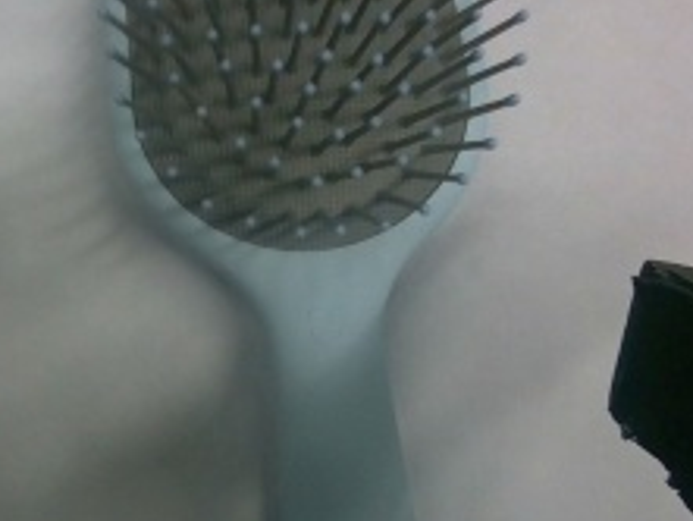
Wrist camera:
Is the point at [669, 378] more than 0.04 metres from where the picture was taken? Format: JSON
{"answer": true}

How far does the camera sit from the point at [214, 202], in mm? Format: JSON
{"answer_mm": 119}

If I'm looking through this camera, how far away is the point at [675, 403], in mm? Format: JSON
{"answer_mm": 91}

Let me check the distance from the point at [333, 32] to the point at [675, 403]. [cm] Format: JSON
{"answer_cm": 7.6}

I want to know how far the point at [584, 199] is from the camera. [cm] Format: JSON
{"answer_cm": 15.2}

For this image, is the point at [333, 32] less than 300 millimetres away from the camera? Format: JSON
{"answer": true}

